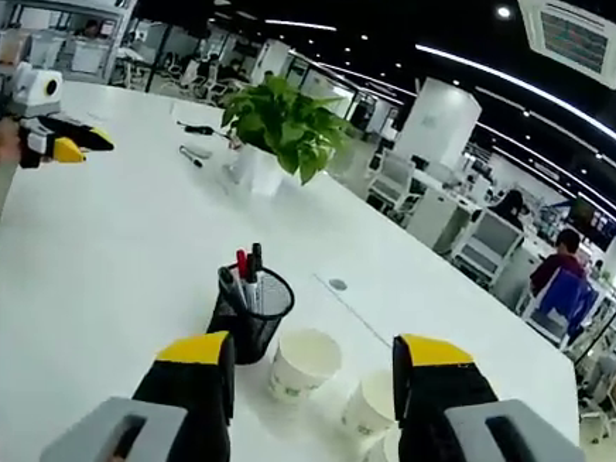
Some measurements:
Query: Depth check: which is nearer the camera, the point at 279,105 or the point at 464,201?
Result: The point at 279,105.
Query: Work out which of the point at 342,382 and the point at 441,211 is closer to the camera.
Result: The point at 342,382.
Query: Assess if the point at 431,98 is at a larger distance from the camera than the point at 433,212. Return a boolean.
Result: True
